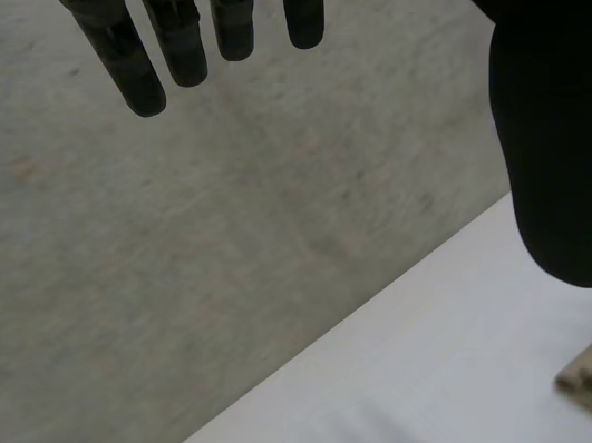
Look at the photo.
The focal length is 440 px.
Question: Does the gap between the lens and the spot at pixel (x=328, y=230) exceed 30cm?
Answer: yes

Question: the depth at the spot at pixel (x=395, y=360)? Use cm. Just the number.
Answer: 44.7

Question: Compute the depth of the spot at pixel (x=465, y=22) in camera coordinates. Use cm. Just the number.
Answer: 73.4

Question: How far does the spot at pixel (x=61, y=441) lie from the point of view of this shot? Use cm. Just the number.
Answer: 56.2

